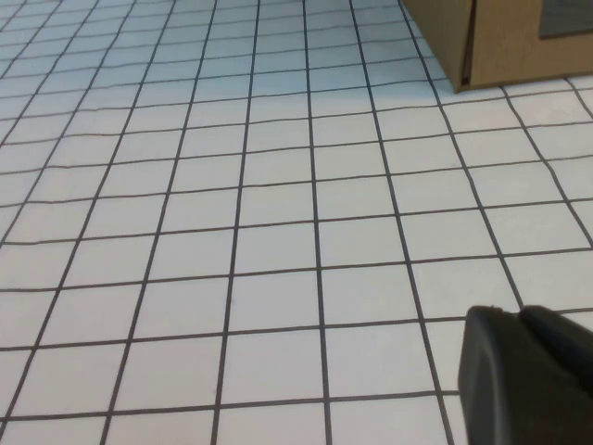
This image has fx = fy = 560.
Prompt: Which one is less deep in the scene, the surface at <250, 48> or the surface at <501, 245>?
Response: the surface at <501, 245>

Prompt: The surface at <379, 405>: more than 0.15 m from the lens or not?
Response: yes

Prompt: Let me know the depth of the surface at <153, 254>. Round it.
Response: about 0.30 m

Prompt: I want to know how far the surface at <121, 166> is from the camera. Round it.
Response: about 0.36 m

Prompt: Let me know the depth of the surface at <183, 319>. Round it.
Response: about 0.26 m

